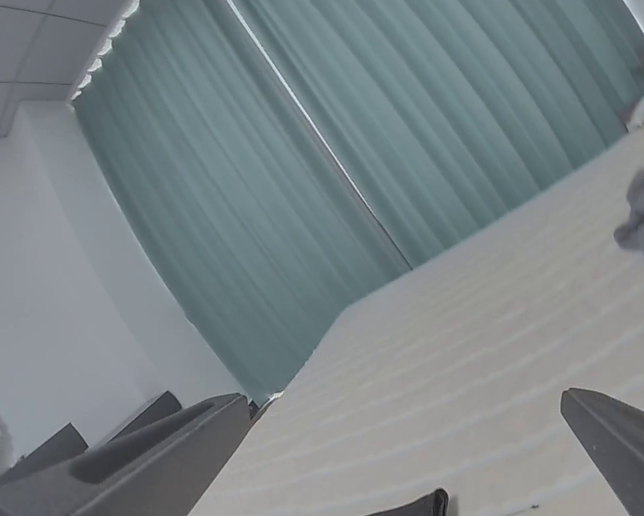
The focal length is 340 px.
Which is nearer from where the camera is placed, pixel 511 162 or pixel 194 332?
pixel 511 162

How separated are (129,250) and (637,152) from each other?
294.0cm

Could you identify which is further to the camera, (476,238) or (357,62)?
(357,62)

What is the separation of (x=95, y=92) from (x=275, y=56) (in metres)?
1.675

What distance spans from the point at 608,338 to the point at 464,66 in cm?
148.4

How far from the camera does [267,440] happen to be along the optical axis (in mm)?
833

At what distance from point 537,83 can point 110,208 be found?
2897 mm

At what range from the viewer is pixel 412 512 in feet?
1.117

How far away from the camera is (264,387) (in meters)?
2.530

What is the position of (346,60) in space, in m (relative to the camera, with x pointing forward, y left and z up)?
(1.594, -0.093, 1.000)

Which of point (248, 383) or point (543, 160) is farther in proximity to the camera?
point (248, 383)

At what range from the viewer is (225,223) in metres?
2.197

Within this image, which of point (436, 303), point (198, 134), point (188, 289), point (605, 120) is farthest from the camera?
point (188, 289)

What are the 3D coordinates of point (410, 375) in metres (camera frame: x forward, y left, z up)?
(0.669, -0.173, -0.240)

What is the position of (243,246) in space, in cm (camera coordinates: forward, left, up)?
(220.0, 49.8, 6.7)

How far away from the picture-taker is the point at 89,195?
237.1 centimetres

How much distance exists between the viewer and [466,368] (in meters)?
0.550

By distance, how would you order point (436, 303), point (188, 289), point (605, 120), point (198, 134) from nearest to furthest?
point (436, 303) → point (605, 120) → point (198, 134) → point (188, 289)

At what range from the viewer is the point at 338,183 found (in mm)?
1825

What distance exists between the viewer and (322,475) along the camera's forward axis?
550mm

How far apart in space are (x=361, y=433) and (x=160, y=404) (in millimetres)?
1978

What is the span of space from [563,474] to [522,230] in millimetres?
847

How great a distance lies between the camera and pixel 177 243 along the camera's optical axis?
2410mm
